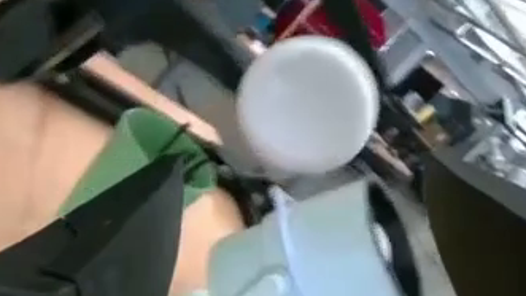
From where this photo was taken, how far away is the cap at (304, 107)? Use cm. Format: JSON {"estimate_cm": 11.7}
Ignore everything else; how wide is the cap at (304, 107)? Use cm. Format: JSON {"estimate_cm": 3.3}
